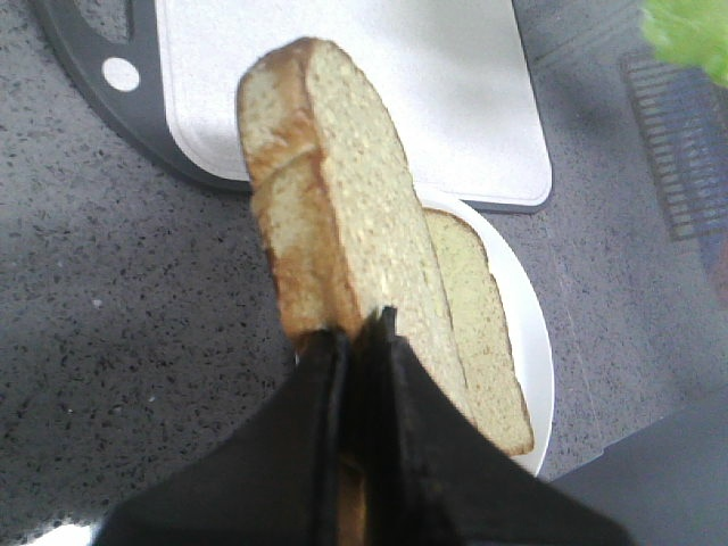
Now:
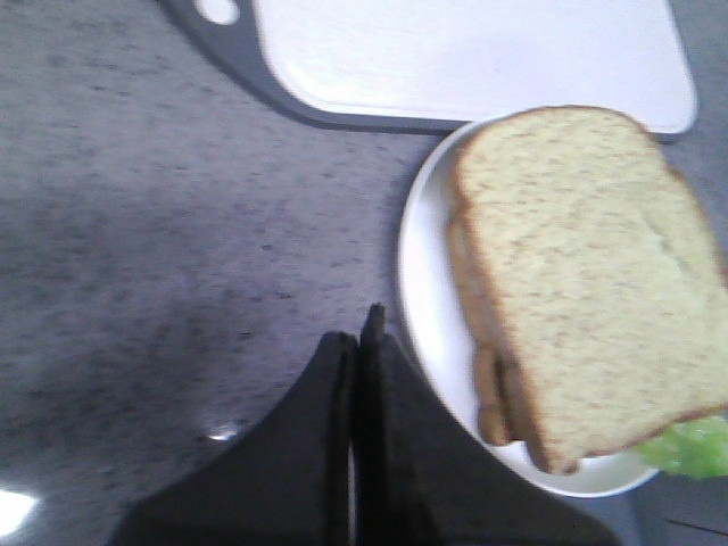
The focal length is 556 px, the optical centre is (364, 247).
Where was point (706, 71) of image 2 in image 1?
[561, 151]
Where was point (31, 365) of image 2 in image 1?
out of view
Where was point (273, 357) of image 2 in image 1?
[157, 425]
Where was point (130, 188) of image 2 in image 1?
[10, 252]
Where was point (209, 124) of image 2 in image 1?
[100, 187]
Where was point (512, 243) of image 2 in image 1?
hidden
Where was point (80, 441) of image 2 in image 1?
out of view
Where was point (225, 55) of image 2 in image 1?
[121, 120]
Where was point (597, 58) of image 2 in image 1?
[471, 138]
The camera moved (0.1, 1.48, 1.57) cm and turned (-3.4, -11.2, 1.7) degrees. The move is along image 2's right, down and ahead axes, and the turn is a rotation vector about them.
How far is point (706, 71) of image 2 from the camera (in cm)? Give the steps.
Match in image 1: (561, 151)
Lens distortion: small
Without the rotation = (561, 151) rotated by (3.4, 11.2, -1.7) degrees = (694, 97)
Shift in y = 97 - 71 = 26 px
Pixels from centre = 97 - 247 = -150 px
Depth = (focal length × move down - pixels from centre × move ahead) / shift = (556 × 1.48 - (-150) × 1.57) / 26 = (822.88 - (-235.5)) / 26 = 1058.38 / 26 = 40.7 cm
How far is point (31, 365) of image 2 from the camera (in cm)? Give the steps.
Match in image 1: out of view, so can't triangulate
Depth by eye ≈ 18.8 cm
